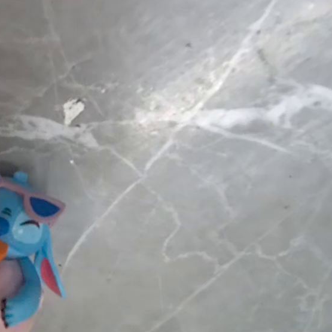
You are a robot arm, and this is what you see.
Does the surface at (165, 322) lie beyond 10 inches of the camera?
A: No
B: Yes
A

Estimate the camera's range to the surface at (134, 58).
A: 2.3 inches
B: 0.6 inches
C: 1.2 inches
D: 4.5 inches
D

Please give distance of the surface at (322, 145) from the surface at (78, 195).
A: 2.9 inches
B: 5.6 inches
A

